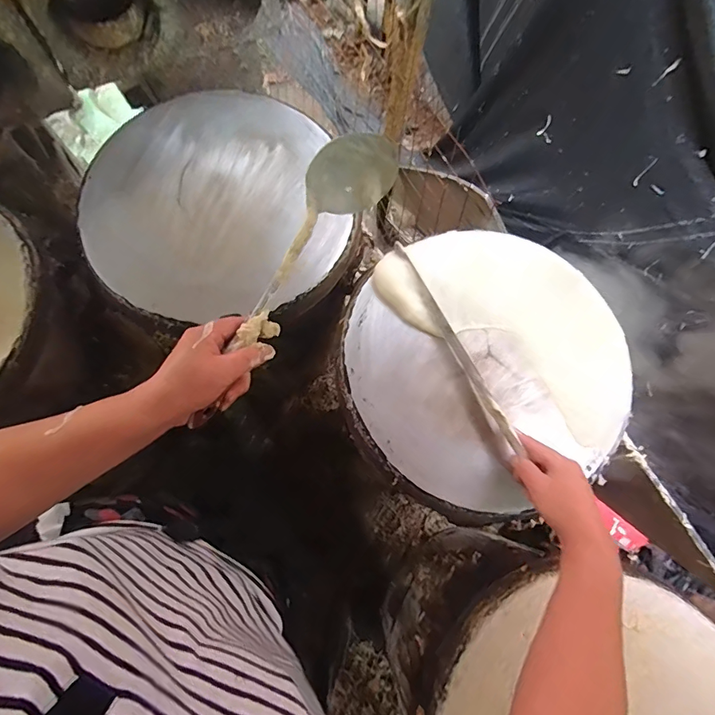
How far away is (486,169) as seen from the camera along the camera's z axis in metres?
1.301

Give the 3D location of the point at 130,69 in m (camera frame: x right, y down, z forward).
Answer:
(-0.378, -0.481, 0.707)

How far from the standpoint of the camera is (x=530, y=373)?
0.542 metres

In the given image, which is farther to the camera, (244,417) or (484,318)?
(244,417)

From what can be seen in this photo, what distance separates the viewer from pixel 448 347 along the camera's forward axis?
0.540 meters

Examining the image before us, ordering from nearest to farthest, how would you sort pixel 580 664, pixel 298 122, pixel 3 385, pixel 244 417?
pixel 580 664, pixel 3 385, pixel 298 122, pixel 244 417

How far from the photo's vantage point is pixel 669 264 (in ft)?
3.330

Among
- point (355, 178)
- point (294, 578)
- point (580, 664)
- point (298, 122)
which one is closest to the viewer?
point (580, 664)

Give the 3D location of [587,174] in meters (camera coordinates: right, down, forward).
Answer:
(0.590, -0.469, 1.086)

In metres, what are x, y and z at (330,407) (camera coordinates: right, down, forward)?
(-0.065, 0.119, 1.015)

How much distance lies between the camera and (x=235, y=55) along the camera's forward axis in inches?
29.23

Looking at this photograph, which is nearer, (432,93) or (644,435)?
(644,435)

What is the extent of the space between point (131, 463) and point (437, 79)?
147.3 cm

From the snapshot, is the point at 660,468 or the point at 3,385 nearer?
the point at 3,385

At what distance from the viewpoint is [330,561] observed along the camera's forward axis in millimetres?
1246

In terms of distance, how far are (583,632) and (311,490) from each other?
991 mm

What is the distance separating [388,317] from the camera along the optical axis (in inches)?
21.82

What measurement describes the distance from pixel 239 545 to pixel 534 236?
1.223 m

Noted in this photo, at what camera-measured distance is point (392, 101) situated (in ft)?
3.290

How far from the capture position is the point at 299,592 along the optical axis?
1173mm

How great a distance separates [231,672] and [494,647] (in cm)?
33.3

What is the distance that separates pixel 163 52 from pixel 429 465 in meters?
0.776

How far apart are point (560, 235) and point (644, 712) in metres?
1.098
